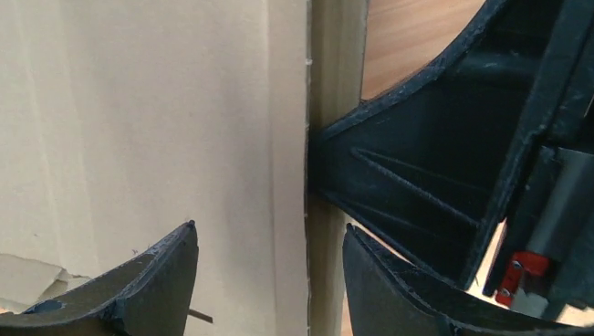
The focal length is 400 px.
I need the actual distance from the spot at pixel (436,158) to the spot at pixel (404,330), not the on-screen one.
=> 4.9 centimetres
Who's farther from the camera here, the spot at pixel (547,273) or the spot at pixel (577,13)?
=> The spot at pixel (547,273)
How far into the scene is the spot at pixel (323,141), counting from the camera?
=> 13.9 centimetres
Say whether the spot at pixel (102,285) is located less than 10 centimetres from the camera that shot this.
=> Yes
